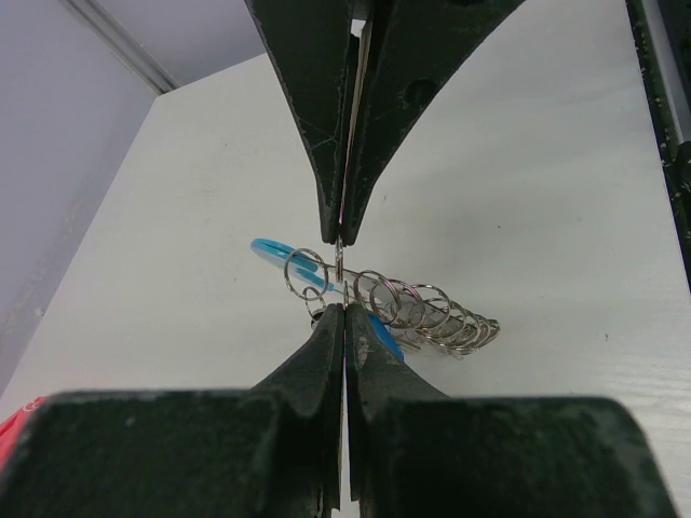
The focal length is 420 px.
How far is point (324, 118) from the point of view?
0.345ft

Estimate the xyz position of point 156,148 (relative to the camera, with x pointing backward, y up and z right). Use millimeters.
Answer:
(-648, 170, -303)

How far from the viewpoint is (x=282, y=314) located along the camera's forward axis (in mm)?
370

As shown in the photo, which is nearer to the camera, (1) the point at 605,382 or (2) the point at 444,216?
(1) the point at 605,382

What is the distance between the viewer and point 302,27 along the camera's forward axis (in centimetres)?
8.0

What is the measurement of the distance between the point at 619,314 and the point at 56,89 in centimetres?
77.2

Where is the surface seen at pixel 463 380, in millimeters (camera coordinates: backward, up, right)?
(-273, -80, 73)

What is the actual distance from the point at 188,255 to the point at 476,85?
35.2 cm

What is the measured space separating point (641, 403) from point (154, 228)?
1.729 ft

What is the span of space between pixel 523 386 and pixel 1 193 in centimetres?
66.8

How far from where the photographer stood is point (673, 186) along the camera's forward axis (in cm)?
27.4

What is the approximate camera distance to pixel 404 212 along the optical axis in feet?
1.19

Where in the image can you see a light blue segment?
(271, 251)

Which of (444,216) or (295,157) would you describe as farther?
(295,157)

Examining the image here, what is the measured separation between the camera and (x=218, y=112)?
1.996 feet

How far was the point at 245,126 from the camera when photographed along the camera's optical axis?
0.55m

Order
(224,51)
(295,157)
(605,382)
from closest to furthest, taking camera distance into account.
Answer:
(605,382) → (295,157) → (224,51)

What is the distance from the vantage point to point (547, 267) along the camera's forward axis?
284mm
